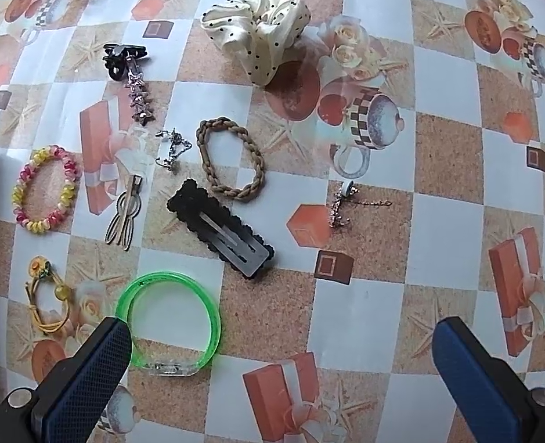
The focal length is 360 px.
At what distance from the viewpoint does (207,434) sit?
0.756ft

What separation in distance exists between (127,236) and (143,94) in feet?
0.367

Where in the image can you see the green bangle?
[170, 323]

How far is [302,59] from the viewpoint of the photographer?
266 mm

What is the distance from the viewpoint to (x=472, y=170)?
9.84 inches

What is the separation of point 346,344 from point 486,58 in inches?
10.99

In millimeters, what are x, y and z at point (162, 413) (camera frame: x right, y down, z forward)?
(-84, 145, 233)

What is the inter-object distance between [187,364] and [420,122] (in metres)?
0.253

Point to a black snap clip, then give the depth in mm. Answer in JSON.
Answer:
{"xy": [220, 227], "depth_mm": 245}

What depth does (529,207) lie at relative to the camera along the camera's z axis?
24.3cm

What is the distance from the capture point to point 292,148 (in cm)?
25.6

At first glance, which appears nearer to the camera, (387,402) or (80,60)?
(387,402)

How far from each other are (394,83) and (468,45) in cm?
9.7

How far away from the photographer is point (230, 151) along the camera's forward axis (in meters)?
0.257

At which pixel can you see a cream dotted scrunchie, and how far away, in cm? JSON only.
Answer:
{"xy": [259, 31], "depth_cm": 22.5}

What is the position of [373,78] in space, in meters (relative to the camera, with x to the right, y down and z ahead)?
(0.080, -0.114, 0.262)

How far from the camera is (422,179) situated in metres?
0.250

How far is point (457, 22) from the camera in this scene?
268 mm

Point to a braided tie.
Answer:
[229, 159]

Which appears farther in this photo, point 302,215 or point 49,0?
point 49,0

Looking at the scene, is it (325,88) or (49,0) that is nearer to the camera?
(325,88)
